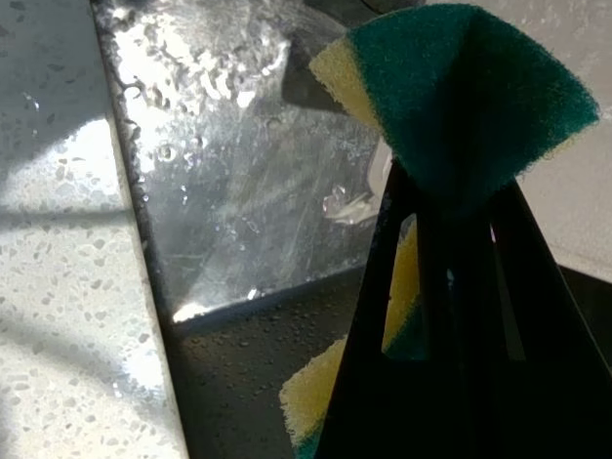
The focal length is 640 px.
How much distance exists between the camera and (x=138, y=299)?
0.256 m

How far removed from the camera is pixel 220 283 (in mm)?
511

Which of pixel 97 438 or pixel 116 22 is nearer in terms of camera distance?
pixel 97 438

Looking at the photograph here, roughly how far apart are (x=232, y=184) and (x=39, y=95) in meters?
0.282

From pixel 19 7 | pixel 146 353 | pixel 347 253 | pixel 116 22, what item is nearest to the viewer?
pixel 19 7

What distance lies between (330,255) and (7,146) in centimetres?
34.4

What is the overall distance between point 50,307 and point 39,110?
2.81 inches

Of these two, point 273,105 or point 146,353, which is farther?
point 273,105

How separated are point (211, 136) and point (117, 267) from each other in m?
0.248

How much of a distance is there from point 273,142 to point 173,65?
93 mm

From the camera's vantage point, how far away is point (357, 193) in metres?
0.534

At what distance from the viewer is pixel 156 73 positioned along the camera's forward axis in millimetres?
456

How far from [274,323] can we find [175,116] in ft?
0.567

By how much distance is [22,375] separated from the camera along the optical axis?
24.9cm

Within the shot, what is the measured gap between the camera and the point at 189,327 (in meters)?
0.499

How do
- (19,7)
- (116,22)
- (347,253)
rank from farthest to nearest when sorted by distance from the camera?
1. (347,253)
2. (116,22)
3. (19,7)

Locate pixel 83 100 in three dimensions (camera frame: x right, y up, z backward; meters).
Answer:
(-0.074, 0.044, -0.225)

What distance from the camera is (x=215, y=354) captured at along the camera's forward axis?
1.558ft

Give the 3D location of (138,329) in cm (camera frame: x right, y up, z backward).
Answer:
(-6.4, -3.8, -26.0)

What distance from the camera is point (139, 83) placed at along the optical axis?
1.488 ft

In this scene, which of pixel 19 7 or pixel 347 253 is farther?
pixel 347 253

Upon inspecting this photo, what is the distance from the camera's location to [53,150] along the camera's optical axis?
227mm

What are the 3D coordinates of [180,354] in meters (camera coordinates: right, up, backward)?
(-0.086, -0.088, -0.471)
